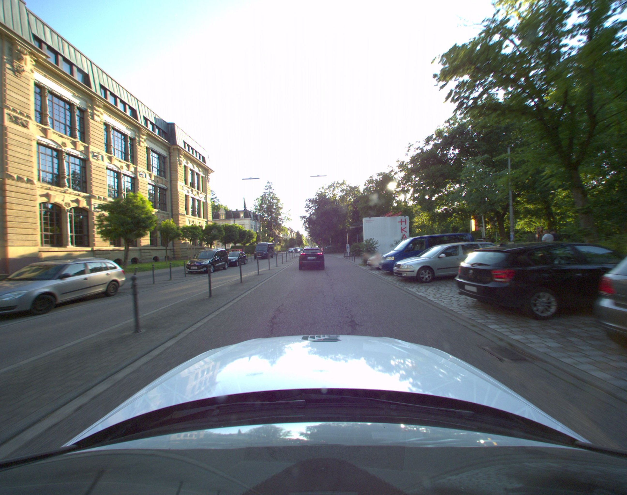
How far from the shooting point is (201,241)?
1334 inches

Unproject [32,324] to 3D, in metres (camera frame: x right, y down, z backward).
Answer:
(-6.85, 1.87, -5.64)

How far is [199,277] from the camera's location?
1488 centimetres

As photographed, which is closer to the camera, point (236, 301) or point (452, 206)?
point (236, 301)

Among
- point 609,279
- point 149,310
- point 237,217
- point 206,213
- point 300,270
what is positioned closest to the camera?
point 609,279

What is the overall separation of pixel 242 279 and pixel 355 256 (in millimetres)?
22978

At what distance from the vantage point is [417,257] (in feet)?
31.9

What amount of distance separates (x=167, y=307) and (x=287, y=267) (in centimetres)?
1140

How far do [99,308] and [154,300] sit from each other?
1380mm

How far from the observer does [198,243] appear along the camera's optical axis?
134 ft

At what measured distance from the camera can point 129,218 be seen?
18024mm

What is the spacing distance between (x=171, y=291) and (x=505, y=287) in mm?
10726

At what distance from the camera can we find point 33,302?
6628 mm

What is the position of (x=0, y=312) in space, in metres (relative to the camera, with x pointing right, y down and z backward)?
(-8.40, 1.72, -6.21)

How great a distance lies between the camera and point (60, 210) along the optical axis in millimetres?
19582

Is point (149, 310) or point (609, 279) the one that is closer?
point (609, 279)

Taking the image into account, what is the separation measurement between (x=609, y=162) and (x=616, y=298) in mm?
15228

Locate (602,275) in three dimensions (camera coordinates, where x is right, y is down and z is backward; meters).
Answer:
(3.82, 0.39, -3.15)

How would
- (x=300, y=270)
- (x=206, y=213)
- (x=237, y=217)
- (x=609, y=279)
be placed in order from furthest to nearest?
(x=237, y=217)
(x=206, y=213)
(x=300, y=270)
(x=609, y=279)

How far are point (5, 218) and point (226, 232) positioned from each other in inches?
920

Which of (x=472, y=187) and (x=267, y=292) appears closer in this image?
(x=267, y=292)

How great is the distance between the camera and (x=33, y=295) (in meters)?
6.61

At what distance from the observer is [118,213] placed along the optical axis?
17.5 metres
